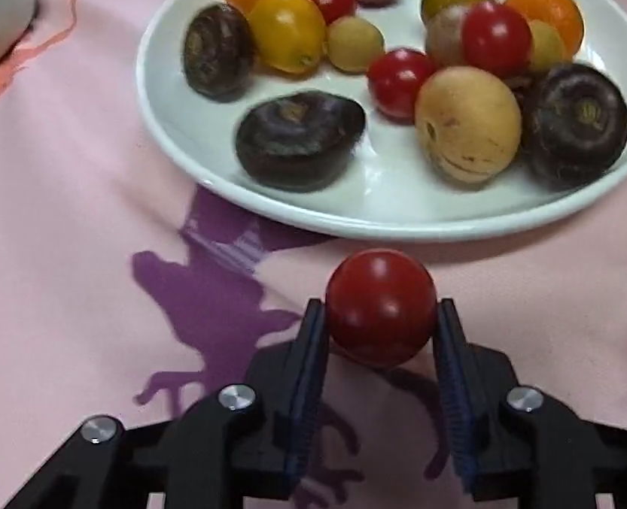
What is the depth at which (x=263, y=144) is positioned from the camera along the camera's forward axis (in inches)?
6.16

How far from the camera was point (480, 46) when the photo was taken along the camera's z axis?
0.14 meters

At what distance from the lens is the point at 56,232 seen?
0.18m

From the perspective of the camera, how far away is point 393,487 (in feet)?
0.41

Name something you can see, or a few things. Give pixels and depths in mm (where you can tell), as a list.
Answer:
- red tomato (380, 306): 116 mm
- white plate (378, 212)

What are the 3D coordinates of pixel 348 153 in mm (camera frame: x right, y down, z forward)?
(12, -37, 164)

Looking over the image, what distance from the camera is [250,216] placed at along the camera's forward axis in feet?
0.59

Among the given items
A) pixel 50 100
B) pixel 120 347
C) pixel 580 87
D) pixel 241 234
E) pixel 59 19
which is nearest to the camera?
pixel 580 87

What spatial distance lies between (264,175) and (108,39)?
0.18m

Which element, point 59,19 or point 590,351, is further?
point 59,19

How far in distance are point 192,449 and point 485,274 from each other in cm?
11.8

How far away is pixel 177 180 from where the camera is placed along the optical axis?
0.19 metres

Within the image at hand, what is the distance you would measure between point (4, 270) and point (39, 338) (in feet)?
0.14

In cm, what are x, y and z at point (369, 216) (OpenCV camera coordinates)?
(2.0, -1.3, 16.3)

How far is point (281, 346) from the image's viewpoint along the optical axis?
112 mm

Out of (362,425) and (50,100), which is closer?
(362,425)

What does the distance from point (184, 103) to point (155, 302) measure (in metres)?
0.09

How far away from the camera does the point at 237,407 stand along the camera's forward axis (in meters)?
0.09
